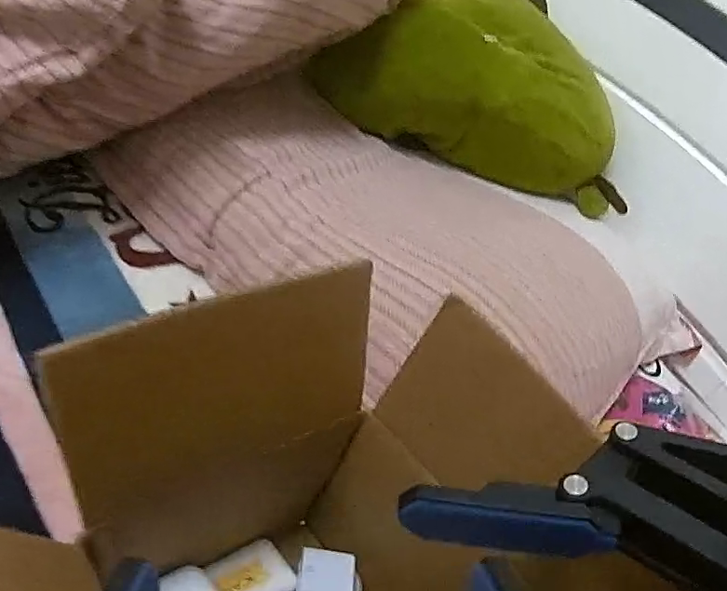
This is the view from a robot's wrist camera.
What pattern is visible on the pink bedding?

The pink bedding has a pattern of thin, darker stripes.

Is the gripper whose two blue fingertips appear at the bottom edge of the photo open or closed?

It is open.

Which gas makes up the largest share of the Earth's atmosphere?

Nitrogen makes up the largest share of the Earth's atmosphere.

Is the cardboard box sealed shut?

No, it is not.

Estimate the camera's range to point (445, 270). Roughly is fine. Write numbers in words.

Forty centimetres.

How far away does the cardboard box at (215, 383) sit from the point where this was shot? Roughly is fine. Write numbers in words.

Eighteen centimetres.

